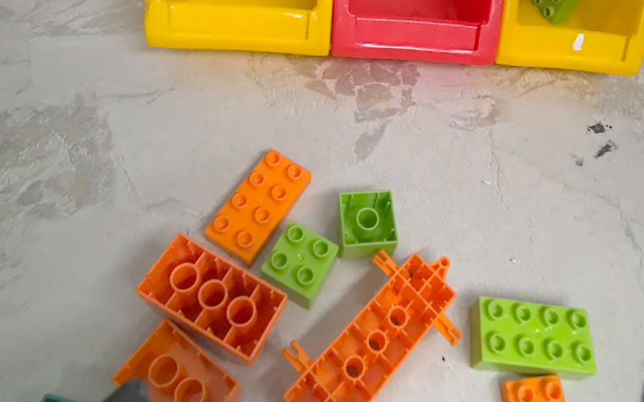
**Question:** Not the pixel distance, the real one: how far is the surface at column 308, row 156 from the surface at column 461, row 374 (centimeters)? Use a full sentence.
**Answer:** The surface at column 461, row 374 lies at a distance from the surface at column 308, row 156 of about 15.3 cm.

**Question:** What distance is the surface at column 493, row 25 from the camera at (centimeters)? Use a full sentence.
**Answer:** The z-distance from the camera to the surface at column 493, row 25 is 32.5 cm.

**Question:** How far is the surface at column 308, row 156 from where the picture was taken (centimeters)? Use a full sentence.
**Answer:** The surface at column 308, row 156 sits 33.2 cm from the camera.

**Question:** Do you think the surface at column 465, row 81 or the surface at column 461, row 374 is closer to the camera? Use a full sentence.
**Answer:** In the comparison between the surface at column 465, row 81 and the surface at column 461, row 374, the closer to the camera is the surface at column 461, row 374.

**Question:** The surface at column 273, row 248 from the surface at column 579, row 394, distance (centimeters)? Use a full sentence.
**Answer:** Taking depth into account, the surface at column 273, row 248 and the surface at column 579, row 394 are 19.0 cm apart.

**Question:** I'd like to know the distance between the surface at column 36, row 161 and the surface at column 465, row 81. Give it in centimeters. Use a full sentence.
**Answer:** Measured point to point, the surface at column 36, row 161 and the surface at column 465, row 81 are 28.9 cm apart.

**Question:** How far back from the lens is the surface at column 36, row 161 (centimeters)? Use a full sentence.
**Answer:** The camera is separated from the surface at column 36, row 161 by 32.3 cm.

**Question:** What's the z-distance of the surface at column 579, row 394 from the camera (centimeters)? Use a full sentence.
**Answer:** In camera coordinates, the surface at column 579, row 394 has a depth of 27.8 cm.

